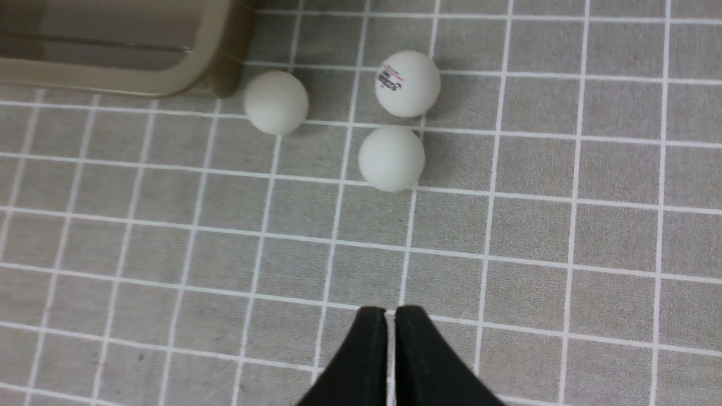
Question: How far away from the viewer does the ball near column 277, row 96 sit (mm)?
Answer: About 319 mm

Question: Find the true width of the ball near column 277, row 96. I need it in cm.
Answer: About 4.1 cm

